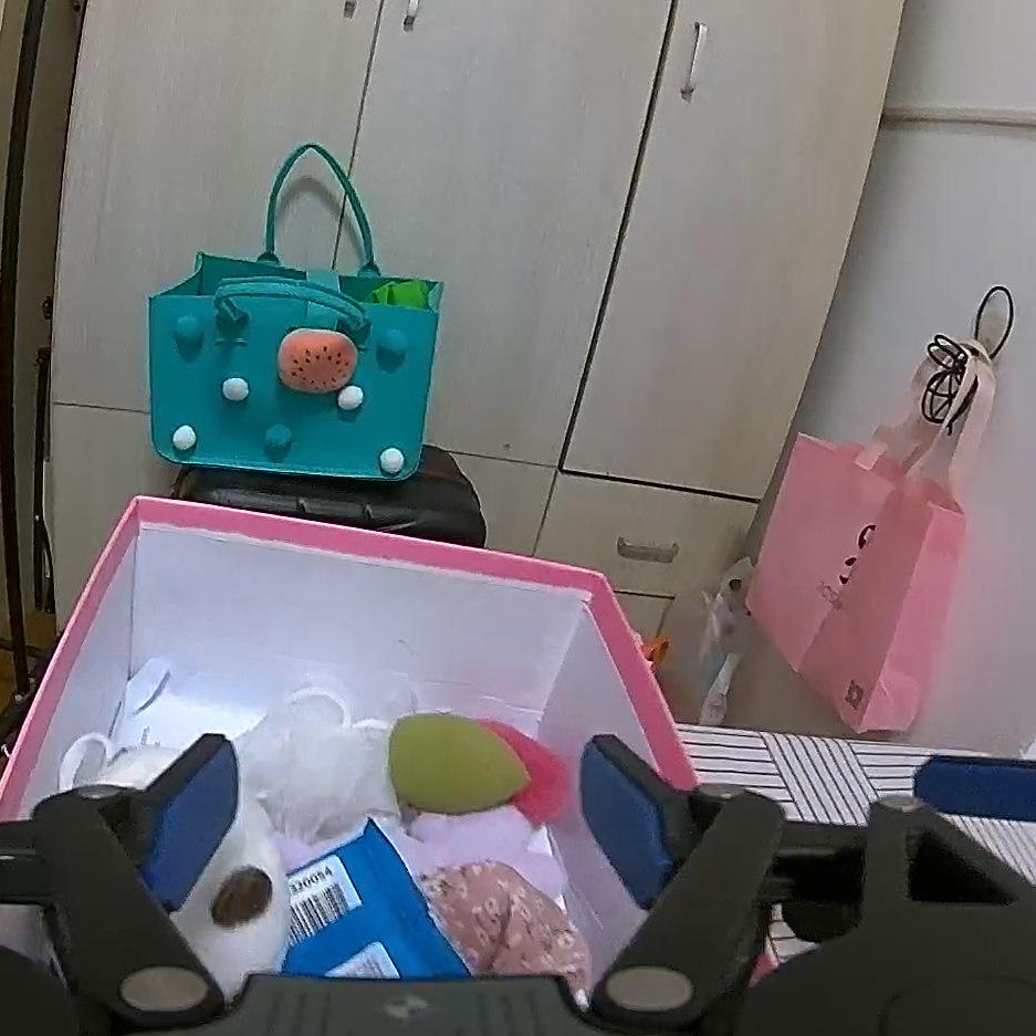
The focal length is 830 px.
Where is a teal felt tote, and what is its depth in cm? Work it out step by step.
Position in the image: (294, 372)
Opposite edges: (150, 298), (437, 318)
Size in pixels = sqrt((437 - 150)^2 + (318 - 298)^2) = 288 px
True size ≈ 29.3 cm
Distance from the camera = focal length * true size / size in pixels = 830 * 29.3 / 288 = 84.4 cm
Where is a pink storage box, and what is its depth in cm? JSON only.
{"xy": [252, 610], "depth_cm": 35.0}
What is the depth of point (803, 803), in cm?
40.8
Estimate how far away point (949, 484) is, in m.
0.752
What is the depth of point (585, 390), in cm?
107.4
